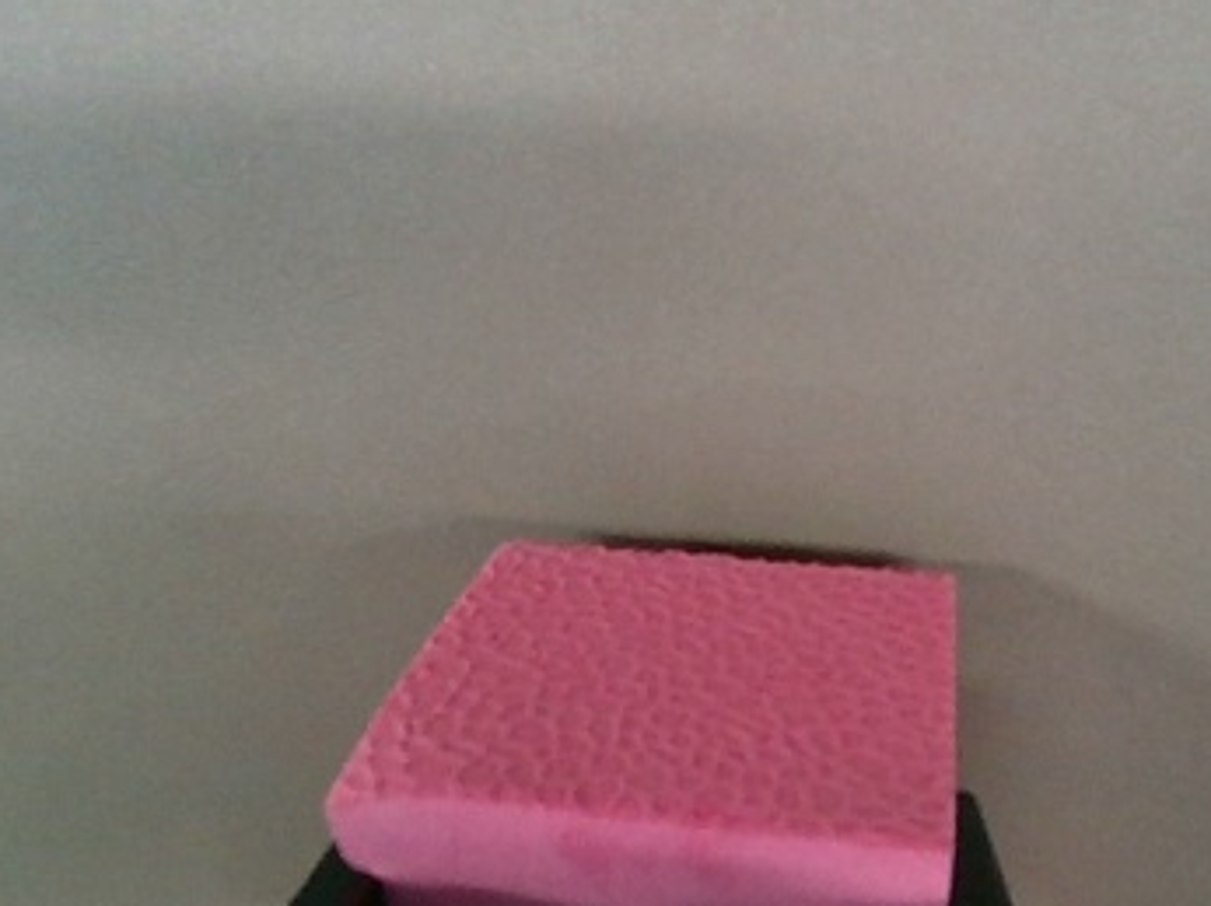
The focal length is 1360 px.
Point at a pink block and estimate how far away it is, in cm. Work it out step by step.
Location: (649, 799)
Edge pixels: (379, 878), (946, 878)
Apparent span = 946 − 379 = 567 px
True span ≈ 5.6 cm
Distance from the camera = focal length × true span / apparent span = 1360 × 5.6 / 567 = 13.4 cm
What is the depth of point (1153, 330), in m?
0.173
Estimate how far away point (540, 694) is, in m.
0.149
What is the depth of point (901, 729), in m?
0.146
